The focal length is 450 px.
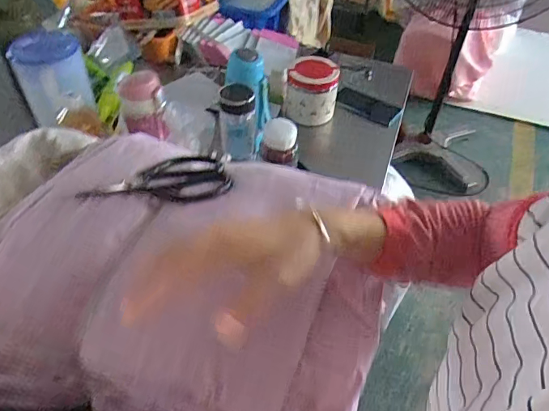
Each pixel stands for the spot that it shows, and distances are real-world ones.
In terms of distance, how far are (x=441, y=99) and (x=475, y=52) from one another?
0.256 metres

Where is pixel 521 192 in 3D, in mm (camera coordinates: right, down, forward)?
(1255, -68, 2298)

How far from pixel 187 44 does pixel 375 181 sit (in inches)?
25.14

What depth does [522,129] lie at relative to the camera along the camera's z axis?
2.320 m

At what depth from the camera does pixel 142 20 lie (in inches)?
42.05

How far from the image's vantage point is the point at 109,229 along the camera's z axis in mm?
478

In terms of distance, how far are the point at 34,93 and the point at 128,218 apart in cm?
53.3

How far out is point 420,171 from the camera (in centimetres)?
197.3

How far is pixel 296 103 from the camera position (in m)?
1.001

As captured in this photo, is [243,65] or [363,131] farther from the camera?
[363,131]

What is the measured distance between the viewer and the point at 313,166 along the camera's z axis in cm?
123.0

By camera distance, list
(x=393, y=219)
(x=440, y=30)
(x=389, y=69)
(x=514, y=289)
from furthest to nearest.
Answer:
(x=440, y=30), (x=389, y=69), (x=393, y=219), (x=514, y=289)

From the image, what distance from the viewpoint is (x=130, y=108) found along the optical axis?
725 millimetres

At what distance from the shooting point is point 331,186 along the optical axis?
0.536m

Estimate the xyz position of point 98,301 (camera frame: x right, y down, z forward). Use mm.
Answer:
(-185, 101, 476)

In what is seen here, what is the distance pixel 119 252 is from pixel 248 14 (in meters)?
1.150

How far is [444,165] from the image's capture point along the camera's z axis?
2051mm

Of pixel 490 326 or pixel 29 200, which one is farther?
pixel 29 200

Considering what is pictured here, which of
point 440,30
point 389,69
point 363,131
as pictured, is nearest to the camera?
point 363,131

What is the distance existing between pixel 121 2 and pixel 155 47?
0.121 m

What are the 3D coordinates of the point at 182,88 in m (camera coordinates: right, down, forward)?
(-0.200, -0.254, 0.983)

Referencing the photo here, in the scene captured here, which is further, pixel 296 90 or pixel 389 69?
pixel 389 69

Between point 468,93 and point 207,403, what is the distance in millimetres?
2519
